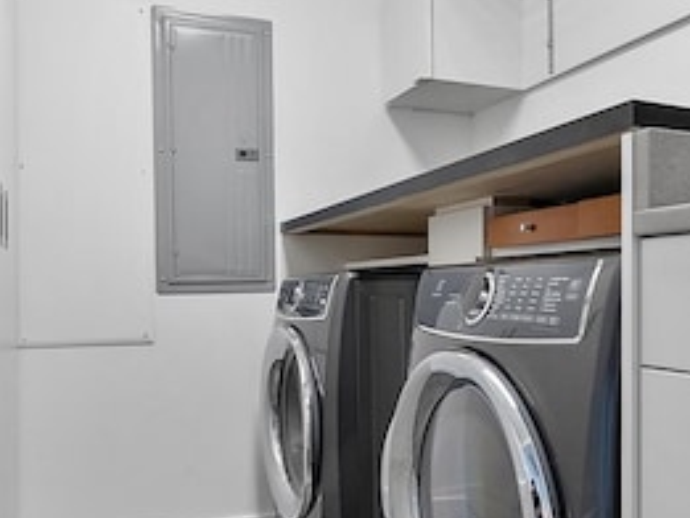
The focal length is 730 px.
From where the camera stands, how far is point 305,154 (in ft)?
9.41

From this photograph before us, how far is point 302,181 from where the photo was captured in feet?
9.37

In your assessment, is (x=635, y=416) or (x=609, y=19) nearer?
(x=635, y=416)

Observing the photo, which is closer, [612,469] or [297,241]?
[612,469]

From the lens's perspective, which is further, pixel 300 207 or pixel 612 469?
pixel 300 207

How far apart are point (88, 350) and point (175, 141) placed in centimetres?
78

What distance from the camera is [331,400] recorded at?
196 cm

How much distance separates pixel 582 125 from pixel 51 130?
205cm

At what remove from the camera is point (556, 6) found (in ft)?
8.08

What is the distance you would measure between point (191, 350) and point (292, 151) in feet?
2.70

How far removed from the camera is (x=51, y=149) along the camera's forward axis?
260 centimetres

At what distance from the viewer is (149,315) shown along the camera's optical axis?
105 inches

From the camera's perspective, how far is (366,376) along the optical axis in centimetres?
197

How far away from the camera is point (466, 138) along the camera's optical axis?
3089 mm

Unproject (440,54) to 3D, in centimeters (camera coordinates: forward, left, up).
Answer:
(259, -35, 72)

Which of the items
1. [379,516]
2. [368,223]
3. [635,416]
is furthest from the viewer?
[368,223]

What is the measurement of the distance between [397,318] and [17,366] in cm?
126

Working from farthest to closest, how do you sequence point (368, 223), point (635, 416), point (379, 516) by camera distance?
point (368, 223) > point (379, 516) > point (635, 416)

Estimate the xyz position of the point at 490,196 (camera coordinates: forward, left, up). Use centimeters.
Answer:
(166, -34, 14)

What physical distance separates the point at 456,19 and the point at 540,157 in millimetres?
1611

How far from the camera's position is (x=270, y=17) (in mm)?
2846

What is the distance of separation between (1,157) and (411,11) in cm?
145

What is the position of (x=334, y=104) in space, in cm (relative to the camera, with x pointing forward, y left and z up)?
(291, 2, 60)
